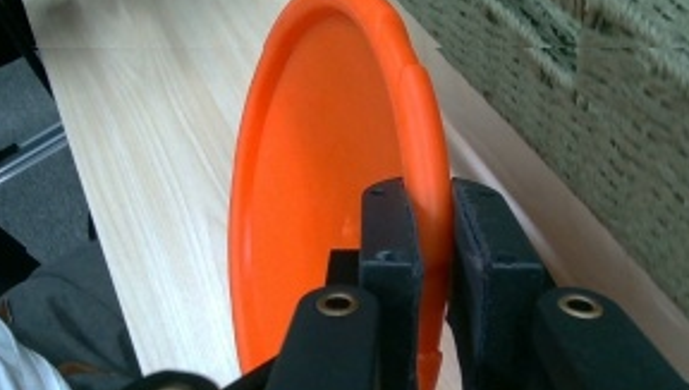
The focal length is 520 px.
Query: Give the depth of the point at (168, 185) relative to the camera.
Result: approx. 34.3cm
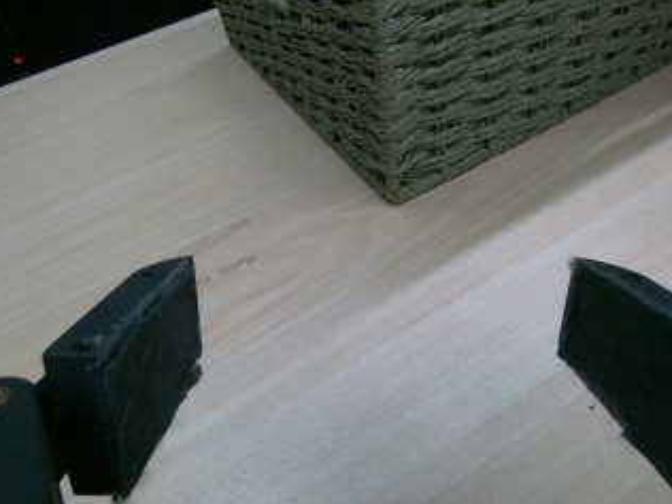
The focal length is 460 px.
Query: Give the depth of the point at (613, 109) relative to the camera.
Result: approx. 25.3cm
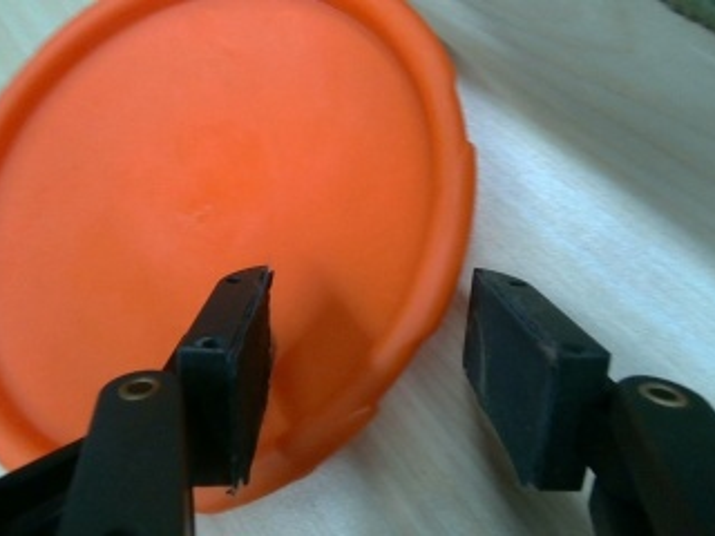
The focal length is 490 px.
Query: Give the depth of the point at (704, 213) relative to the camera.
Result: approx. 10.9cm
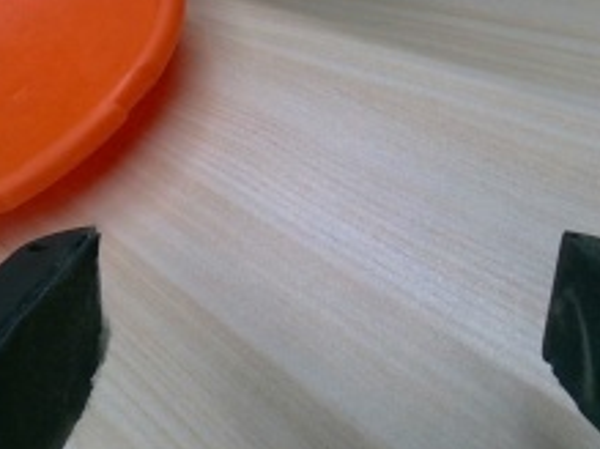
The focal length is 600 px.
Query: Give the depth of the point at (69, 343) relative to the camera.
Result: approx. 8.1cm
